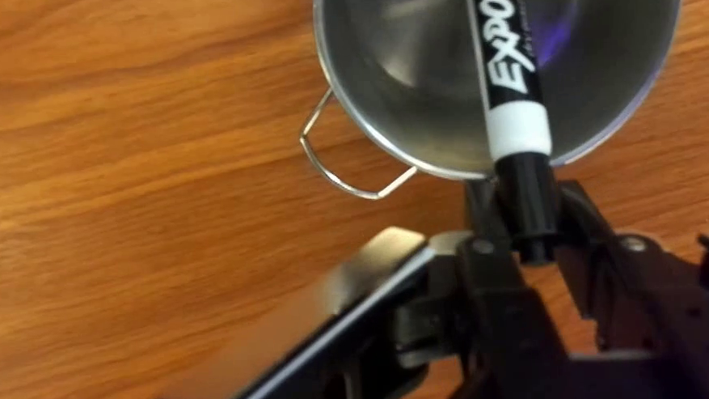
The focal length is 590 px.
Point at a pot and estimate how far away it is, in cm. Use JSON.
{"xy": [630, 14], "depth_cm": 17.6}
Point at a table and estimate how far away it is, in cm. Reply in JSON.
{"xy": [114, 201], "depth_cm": 23.1}
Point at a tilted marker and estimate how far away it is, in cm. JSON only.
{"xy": [506, 43], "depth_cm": 16.4}
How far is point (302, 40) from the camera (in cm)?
21.4
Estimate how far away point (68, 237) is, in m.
0.24
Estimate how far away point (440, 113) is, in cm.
20.6
